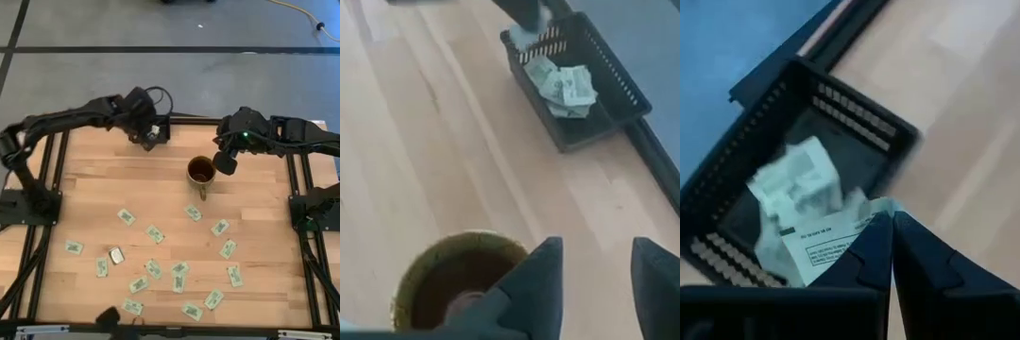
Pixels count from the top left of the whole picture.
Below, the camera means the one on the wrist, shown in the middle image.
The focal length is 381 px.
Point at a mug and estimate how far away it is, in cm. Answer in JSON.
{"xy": [459, 280], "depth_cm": 31.4}
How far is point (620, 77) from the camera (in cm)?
43.2
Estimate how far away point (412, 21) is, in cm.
47.1
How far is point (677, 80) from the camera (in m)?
1.71
